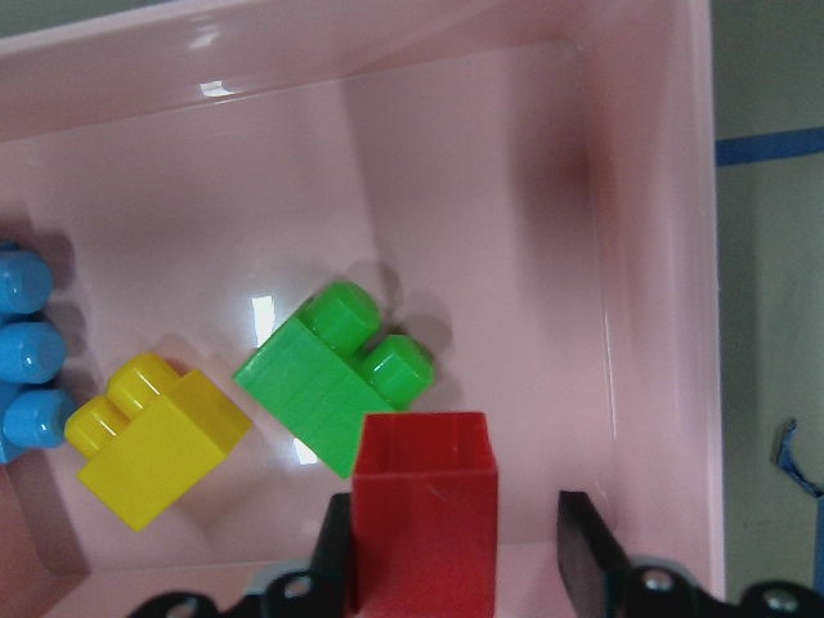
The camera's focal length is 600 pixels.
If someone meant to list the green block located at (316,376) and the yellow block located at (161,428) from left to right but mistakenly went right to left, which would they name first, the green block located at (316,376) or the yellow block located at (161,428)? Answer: The green block
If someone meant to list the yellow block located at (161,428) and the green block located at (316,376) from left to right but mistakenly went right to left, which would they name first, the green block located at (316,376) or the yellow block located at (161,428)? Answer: The green block
